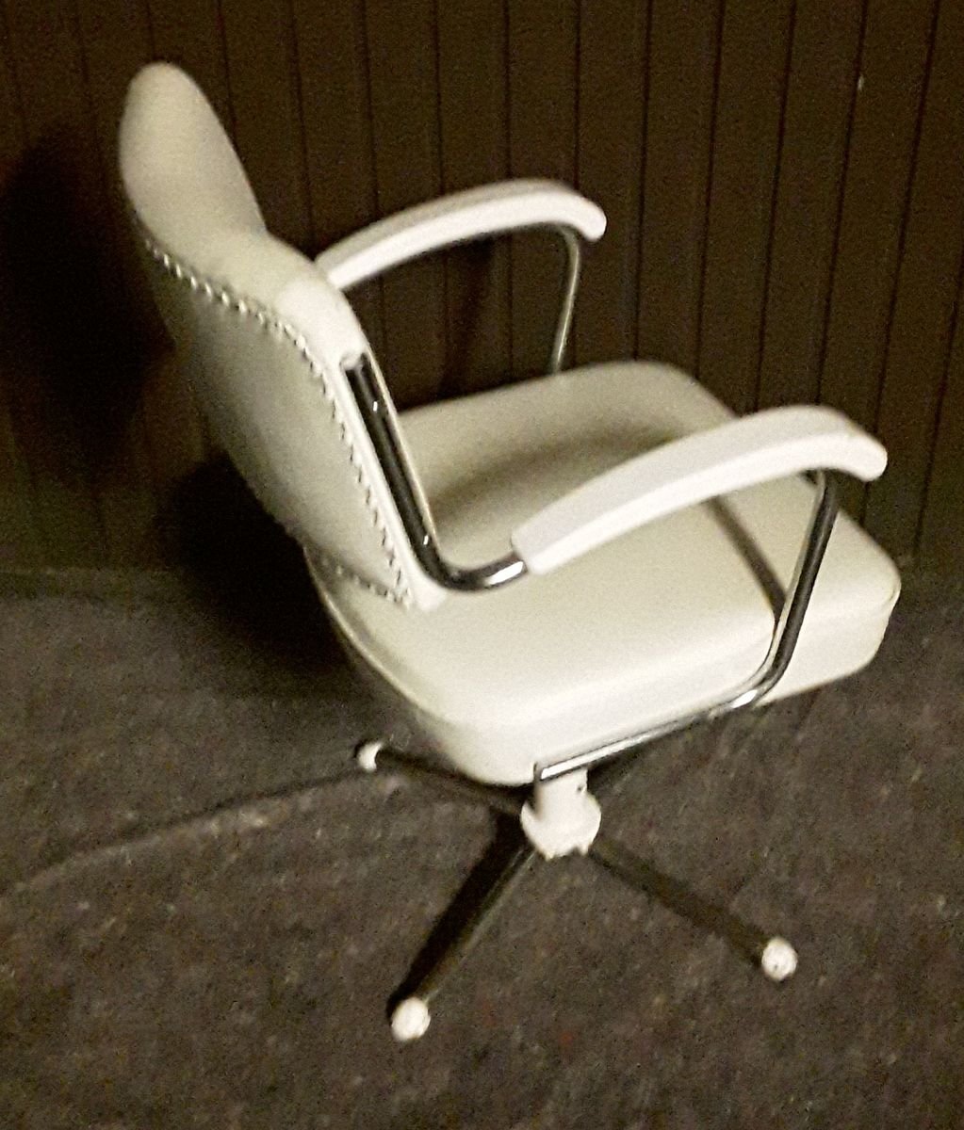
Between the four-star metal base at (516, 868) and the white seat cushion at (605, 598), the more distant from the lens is the four-star metal base.
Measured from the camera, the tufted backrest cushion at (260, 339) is 4.9 feet away.
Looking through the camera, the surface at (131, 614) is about 8.8 feet away.
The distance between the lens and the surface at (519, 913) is 7.2 feet.
